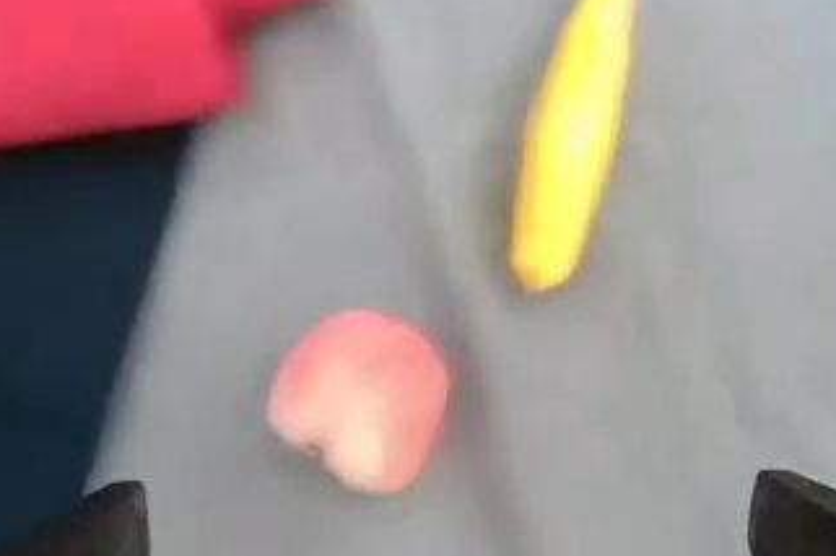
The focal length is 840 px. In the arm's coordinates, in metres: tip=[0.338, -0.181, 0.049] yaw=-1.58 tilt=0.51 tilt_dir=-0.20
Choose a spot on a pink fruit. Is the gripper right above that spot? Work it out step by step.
Pink fruit: pixel (359, 398)
Where the gripper would land: (389, 507)
Offset right in the image ≈ -0.008 m
Offset up in the image ≈ 0.020 m
Image right, in the arm's axes = (cos(yaw), sin(yaw)) = (cos(-1.58), sin(-1.58)) = (-0.009, -1.000)
Image up, in the arm's axes = (-sin(yaw), cos(yaw)) = (1.000, -0.009)
Move = offset right × image right + offset up × image up = -0.008 × (-0.009, -1.000) + 0.020 × (1.000, -0.009) = (0.020, 0.008) m
Goal = tip + move = (0.338, -0.181) + (0.020, 0.008) = (0.358, -0.173) m
Distance to move = √(0.020² + 0.008²) = 0.022 m
Lined up (within 0.02 m)? 0.022 ≥ 0.02, so no
